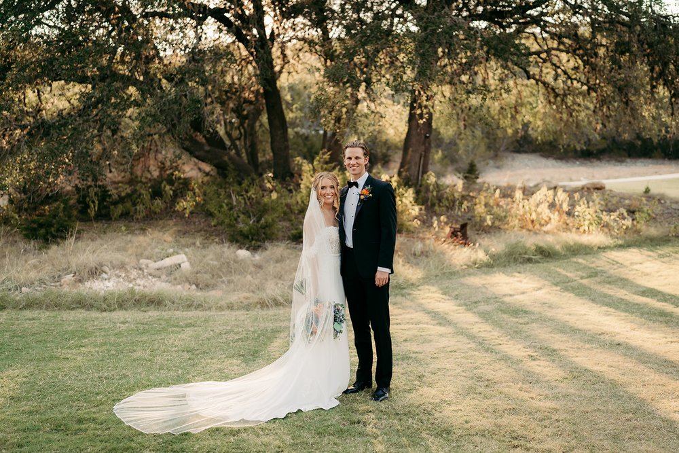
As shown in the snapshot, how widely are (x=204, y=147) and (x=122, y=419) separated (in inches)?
375

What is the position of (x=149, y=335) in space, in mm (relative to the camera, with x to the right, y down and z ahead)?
(-1880, 1076, 6074)

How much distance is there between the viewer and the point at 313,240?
4.48 m

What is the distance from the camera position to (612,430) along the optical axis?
377cm

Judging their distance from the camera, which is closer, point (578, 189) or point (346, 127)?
point (346, 127)

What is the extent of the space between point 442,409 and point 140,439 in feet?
6.43

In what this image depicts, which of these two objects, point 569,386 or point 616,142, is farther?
point 616,142

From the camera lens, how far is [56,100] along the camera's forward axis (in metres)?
10.8

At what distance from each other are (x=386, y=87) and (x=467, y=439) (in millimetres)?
7729

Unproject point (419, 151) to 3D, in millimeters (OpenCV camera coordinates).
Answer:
(1847, -1715, 14078)

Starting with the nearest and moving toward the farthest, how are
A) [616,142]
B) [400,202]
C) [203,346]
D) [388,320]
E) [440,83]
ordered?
[388,320] → [203,346] → [440,83] → [400,202] → [616,142]

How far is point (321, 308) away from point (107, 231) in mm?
8077

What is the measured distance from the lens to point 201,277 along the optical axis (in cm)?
858

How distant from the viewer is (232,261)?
9.30m

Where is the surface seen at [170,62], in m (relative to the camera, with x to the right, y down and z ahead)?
(-2.83, -2.74, 10.27)

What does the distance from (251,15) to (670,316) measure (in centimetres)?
800

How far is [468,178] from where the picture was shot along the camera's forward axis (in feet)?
55.2

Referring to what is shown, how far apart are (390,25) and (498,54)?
1.82m

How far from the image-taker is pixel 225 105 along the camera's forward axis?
12820mm

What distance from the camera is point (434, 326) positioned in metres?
6.49

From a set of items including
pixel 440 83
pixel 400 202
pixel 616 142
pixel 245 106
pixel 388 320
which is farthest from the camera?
pixel 616 142

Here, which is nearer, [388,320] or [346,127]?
[388,320]

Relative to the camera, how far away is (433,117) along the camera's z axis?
15.7 meters
